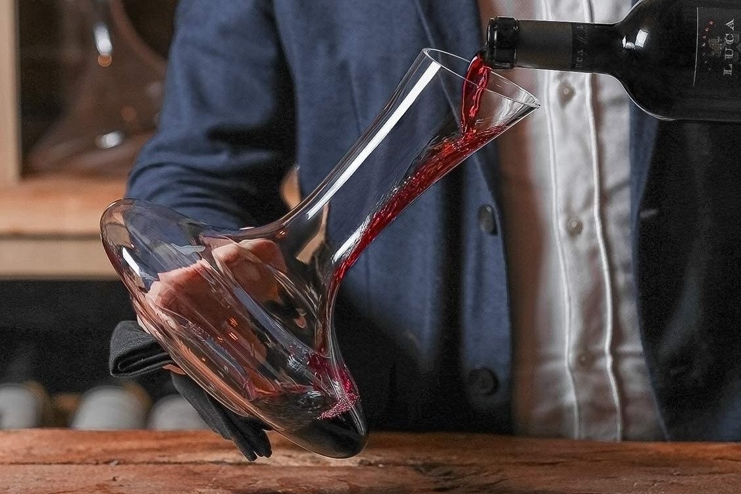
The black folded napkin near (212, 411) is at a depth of 88.6 cm.
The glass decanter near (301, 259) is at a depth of 86.4 cm.
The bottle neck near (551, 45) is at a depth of 83.4 cm.
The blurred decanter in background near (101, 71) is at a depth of 133.4 cm.
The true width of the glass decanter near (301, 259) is 18.9 cm.
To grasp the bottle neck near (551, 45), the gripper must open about 2.7 cm.
